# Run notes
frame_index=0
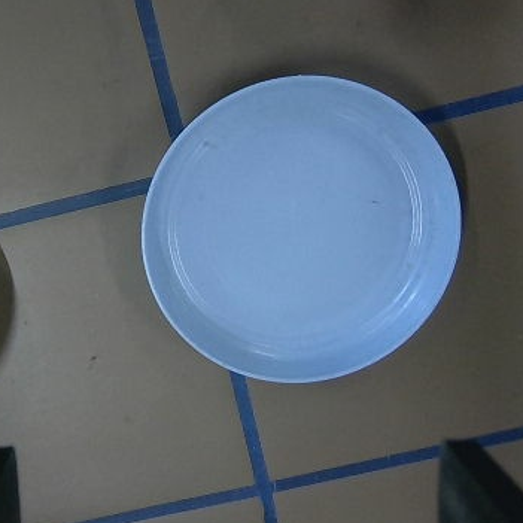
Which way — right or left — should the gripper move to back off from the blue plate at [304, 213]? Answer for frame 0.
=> left
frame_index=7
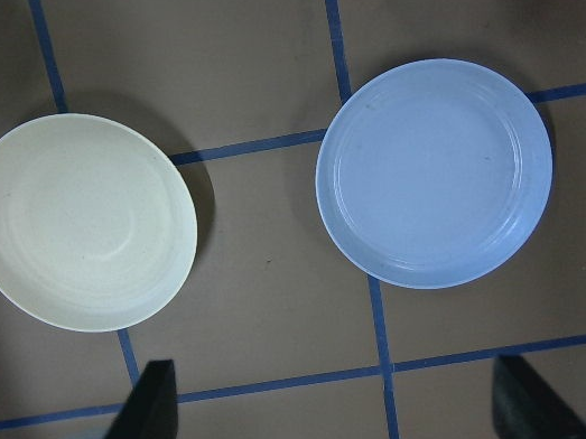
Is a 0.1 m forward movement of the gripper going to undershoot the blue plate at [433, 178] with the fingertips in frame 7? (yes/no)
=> yes
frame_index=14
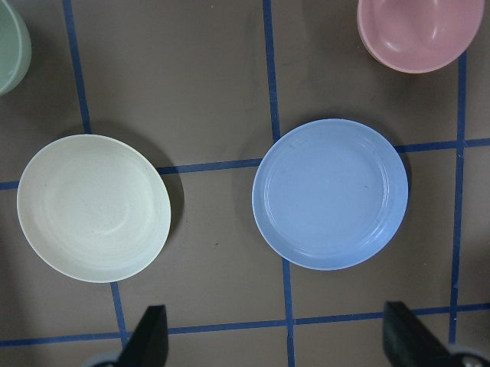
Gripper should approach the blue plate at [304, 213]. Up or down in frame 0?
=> up
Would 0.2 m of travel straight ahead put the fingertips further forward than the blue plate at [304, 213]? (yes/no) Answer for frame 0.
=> no
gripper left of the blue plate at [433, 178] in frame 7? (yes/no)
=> yes
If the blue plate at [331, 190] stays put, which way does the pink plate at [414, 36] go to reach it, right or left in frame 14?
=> left
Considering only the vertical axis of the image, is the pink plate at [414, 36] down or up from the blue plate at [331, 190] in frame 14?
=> up
